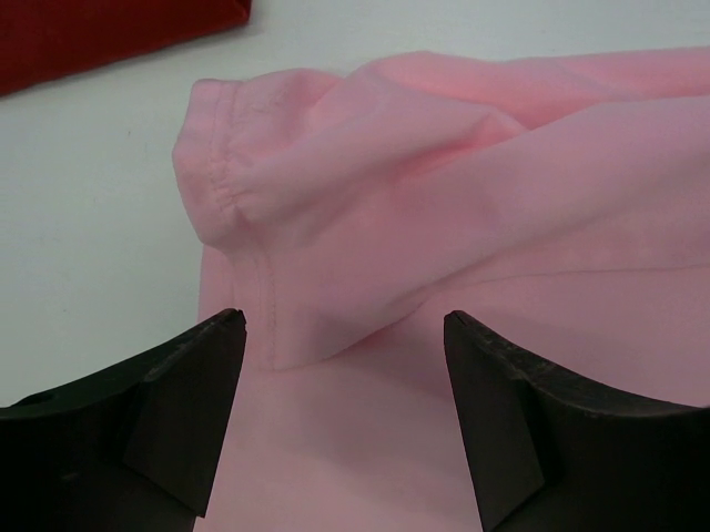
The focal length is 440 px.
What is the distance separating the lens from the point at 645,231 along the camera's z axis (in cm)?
16.1

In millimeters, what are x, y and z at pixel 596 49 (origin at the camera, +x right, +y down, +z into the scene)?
(92, -86, 165)

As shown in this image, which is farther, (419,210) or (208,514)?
(208,514)

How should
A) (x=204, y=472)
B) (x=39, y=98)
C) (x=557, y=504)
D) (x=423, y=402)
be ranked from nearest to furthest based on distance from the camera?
(x=557, y=504) → (x=204, y=472) → (x=423, y=402) → (x=39, y=98)

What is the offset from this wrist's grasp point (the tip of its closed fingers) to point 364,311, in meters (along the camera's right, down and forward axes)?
(0.009, 0.001, 0.039)

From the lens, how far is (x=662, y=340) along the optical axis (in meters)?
0.16

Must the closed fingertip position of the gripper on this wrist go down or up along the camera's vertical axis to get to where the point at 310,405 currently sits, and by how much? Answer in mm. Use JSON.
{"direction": "down", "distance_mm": 44}

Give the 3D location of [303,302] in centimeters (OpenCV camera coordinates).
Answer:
(-2.5, 1.3, 19.6)

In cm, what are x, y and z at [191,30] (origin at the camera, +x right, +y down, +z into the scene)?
(-7.8, -11.3, 20.0)

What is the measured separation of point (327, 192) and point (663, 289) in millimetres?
132

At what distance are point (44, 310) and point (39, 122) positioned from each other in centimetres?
10.4

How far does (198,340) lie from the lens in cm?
11.3

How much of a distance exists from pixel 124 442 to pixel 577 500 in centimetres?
7.7

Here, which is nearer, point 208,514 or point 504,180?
point 504,180

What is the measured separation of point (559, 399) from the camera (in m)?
0.07

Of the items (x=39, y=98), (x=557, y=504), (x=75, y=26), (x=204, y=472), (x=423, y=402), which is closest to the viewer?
(x=557, y=504)

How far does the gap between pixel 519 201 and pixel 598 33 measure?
0.239ft

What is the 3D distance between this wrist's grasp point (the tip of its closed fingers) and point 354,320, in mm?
41

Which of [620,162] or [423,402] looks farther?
[423,402]

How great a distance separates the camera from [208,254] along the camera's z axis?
0.687ft

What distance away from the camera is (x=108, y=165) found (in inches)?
8.87

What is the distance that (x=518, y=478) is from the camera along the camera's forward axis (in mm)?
82

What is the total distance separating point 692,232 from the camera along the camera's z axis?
0.514 ft

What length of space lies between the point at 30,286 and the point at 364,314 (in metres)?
0.19

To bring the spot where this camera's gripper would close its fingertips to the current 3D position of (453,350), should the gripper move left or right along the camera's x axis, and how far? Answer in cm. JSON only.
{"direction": "right", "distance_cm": 3.6}

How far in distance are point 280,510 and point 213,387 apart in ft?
0.35

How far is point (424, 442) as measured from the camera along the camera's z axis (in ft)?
0.60
